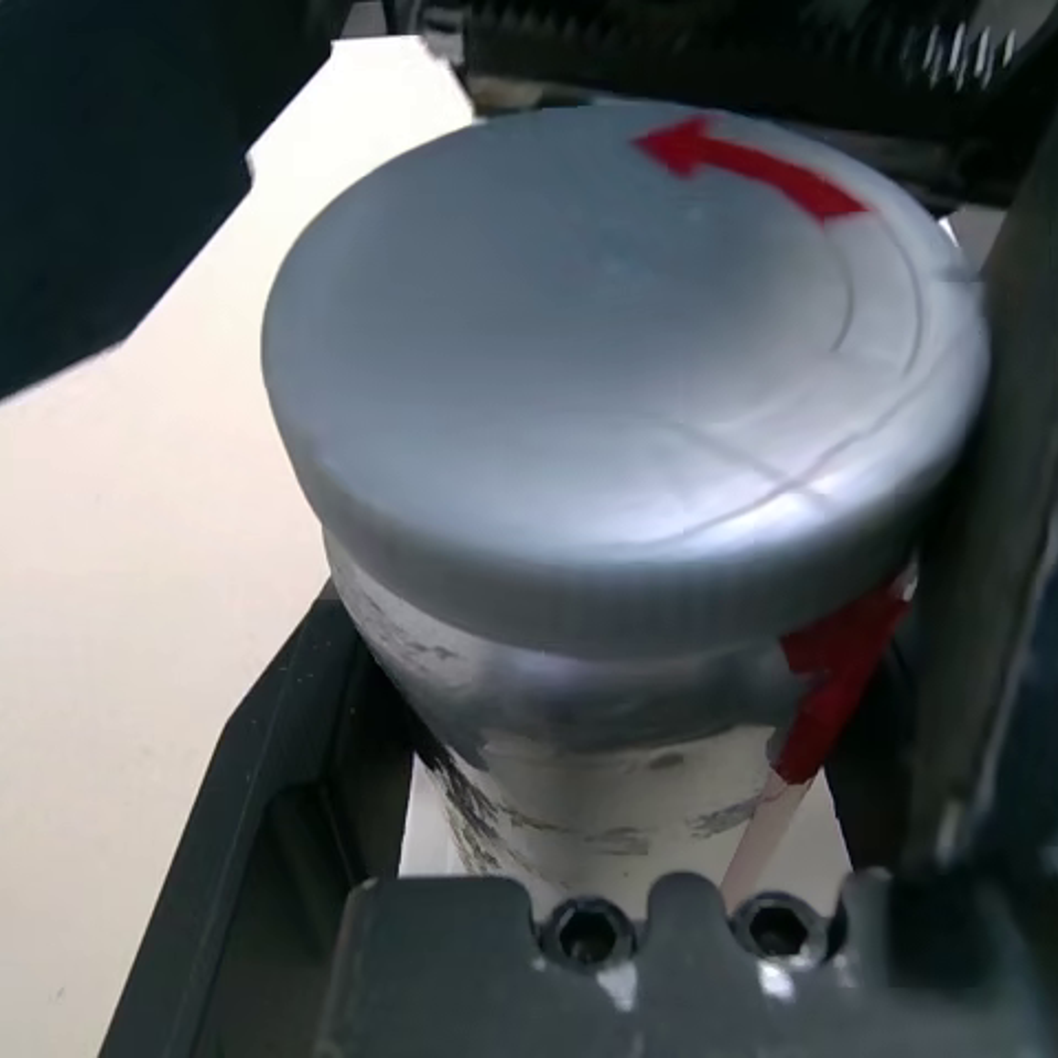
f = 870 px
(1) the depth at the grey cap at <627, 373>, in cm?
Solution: 6.2 centimeters or so.
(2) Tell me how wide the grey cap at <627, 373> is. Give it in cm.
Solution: About 5.4 centimeters.
